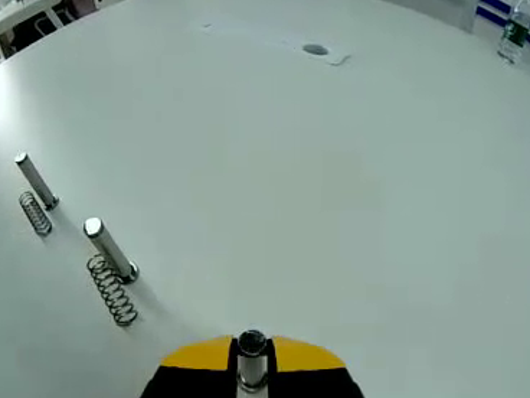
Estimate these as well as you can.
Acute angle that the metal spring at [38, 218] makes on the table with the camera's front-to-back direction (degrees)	56 degrees
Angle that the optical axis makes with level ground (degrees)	51 degrees
